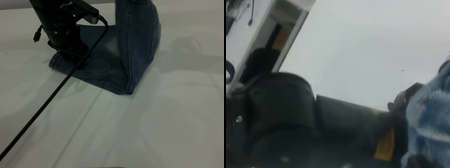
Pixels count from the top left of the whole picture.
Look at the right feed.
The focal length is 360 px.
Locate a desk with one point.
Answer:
[238, 27]

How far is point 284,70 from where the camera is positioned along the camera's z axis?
0.92 m

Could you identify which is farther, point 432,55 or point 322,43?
point 322,43

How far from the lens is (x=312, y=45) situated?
2.789 feet

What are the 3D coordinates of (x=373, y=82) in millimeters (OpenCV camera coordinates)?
(60, -3, 617)

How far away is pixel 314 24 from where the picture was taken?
2.892 feet

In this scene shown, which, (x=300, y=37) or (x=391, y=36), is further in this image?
(x=300, y=37)

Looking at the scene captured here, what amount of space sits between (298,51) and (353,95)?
0.30 meters

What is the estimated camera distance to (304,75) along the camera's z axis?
823 millimetres

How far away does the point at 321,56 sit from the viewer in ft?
2.61

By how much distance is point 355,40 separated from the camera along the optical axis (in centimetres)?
71.2

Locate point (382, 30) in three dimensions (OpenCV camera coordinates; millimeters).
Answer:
(79, -98, 656)

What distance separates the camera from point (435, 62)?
525mm

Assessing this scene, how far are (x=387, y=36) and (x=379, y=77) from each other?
0.08 meters

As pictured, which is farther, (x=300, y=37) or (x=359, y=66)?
(x=300, y=37)

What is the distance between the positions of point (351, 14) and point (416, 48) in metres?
0.23

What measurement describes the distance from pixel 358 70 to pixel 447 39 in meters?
0.19

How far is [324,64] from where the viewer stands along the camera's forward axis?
0.77 m
